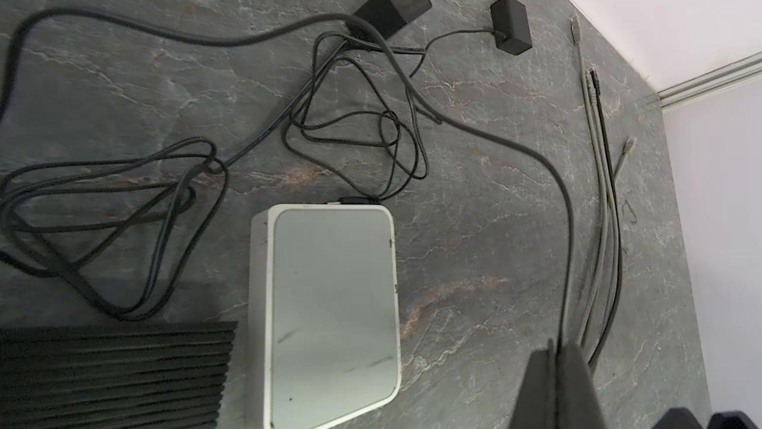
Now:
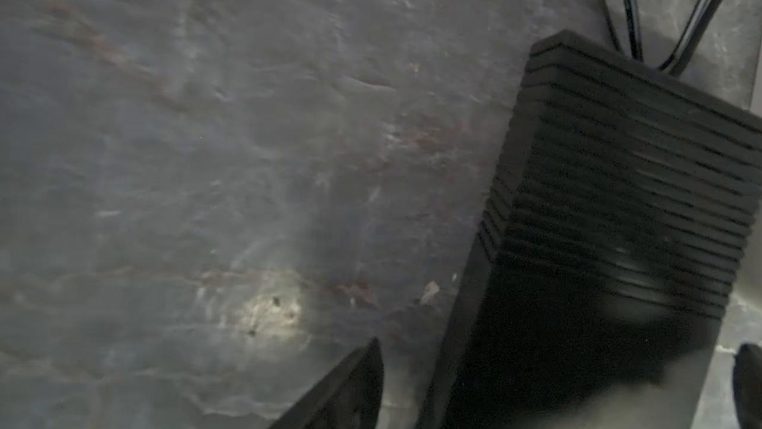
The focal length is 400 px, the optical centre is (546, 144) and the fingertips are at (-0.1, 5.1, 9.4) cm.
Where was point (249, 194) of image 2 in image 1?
out of view
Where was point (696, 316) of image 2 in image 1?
out of view
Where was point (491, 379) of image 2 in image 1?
out of view
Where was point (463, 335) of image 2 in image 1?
out of view
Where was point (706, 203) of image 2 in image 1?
[174, 395]
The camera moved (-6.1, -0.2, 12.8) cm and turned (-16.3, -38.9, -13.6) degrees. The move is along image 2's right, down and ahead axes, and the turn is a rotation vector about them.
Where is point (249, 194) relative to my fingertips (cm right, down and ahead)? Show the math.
Same point in image 1: out of view, so can't triangulate
Estimated depth ≈ 9.6 cm
Right of the camera = (x - centre x) × depth / focal length = (249 - 546) × 9.6 / 400 = -7.1 cm
Down from the camera = (y - centre y) × depth / focal length = (194 - 144) × 9.6 / 400 = 1.2 cm
Offset = (right, down, depth) - fingertips = (-7.1, 1.2, 9.6) - (-0.1, 5.1, 9.4) = (-7.0, -3.9, 0.2) cm
Between the fingers? no
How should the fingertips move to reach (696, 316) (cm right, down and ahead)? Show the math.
Same point in image 1: out of view, so can't triangulate
Estimated depth ≈ 10.5 cm
Right of the camera ≈ 3.9 cm
Down from the camera ≈ 4.2 cm
Offset = (right, down, depth) - fingertips = (3.9, 4.2, 10.5) - (-0.1, 5.1, 9.4) = (4.0, -0.9, 1.1) cm
Between the fingers? maybe
